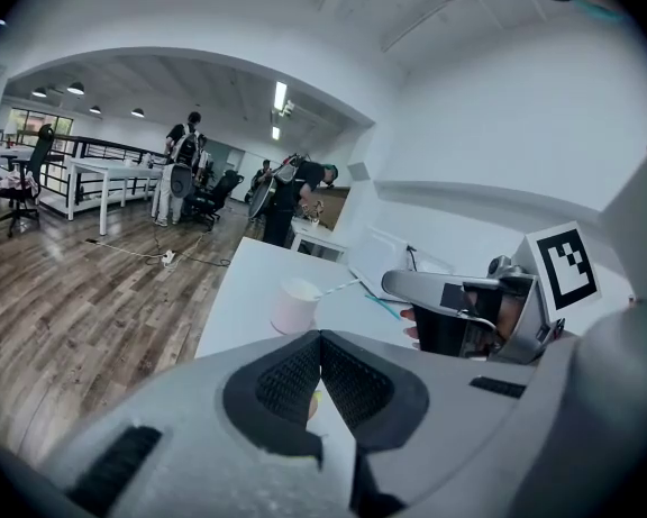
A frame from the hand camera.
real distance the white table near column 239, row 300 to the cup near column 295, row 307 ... 15 centimetres
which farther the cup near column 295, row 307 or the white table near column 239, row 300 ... the white table
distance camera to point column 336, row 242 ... 165 centimetres
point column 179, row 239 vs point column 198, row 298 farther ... point column 179, row 239
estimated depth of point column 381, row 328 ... 48 centimetres
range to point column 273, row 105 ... 280 centimetres
